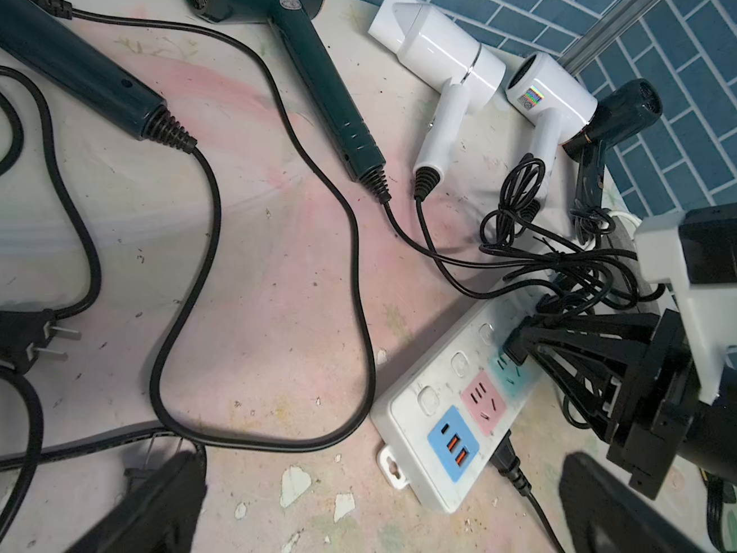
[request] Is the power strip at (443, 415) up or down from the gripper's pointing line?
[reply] down
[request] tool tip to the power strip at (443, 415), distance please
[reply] 18.4 cm
